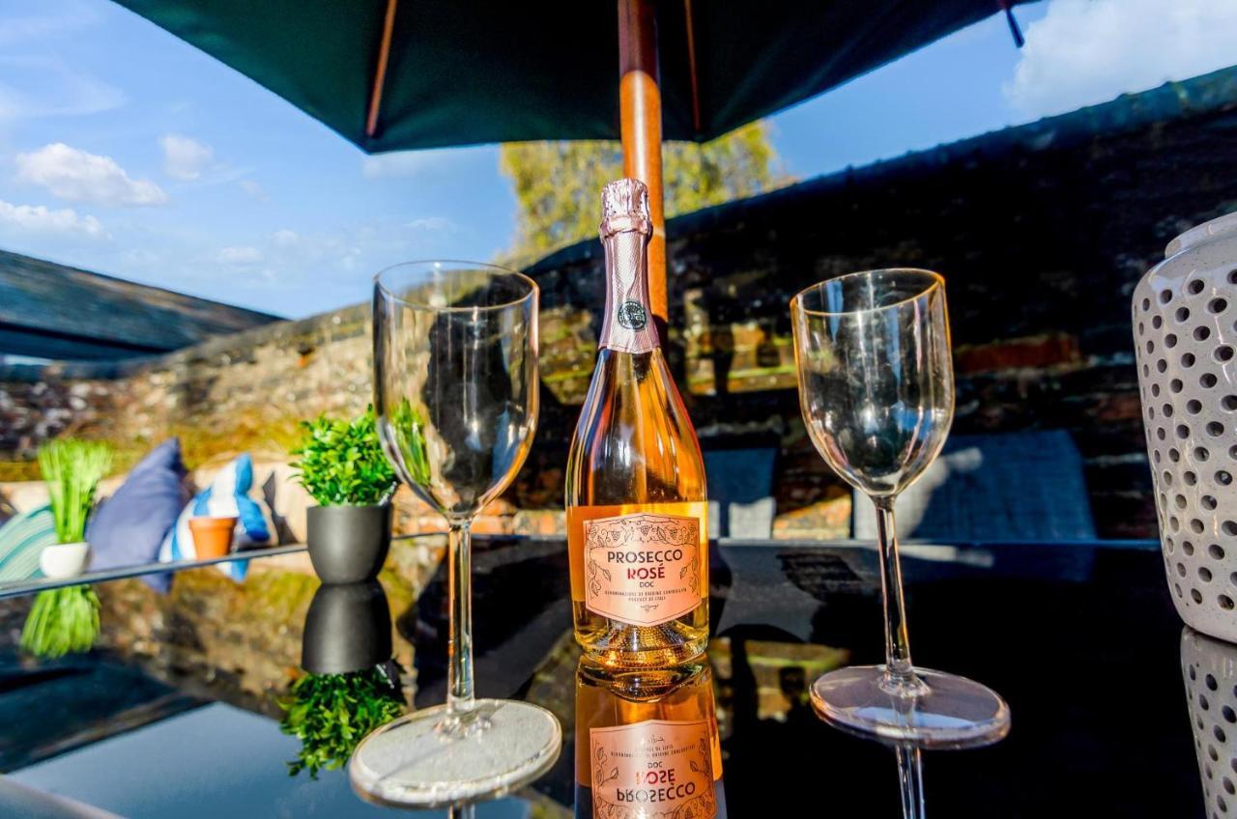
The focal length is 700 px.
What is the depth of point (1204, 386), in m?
0.323
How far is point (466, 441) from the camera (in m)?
0.326
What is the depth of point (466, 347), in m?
0.331
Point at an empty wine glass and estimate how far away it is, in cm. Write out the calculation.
Location: (456, 472)
Opposite edges: (456, 265), (456, 803)
Size in the image = 803 - 265 = 538 px
Real size ≈ 25.3 cm
Distance = focal length × real size / size in the image = 700 × 25.3 / 538 = 32.9 cm
